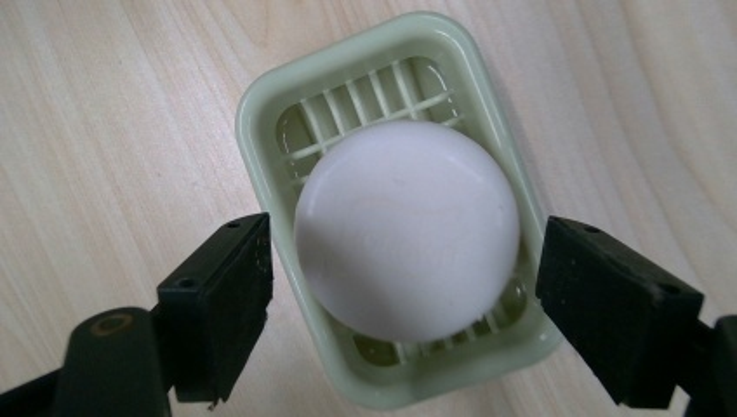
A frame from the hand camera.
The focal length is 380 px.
the round white soap bar at 405,228 broader than 9 cm
=> no
In this image, which is closer: the pale green soap dish at 261,131 or the round white soap bar at 405,228?
=> the round white soap bar
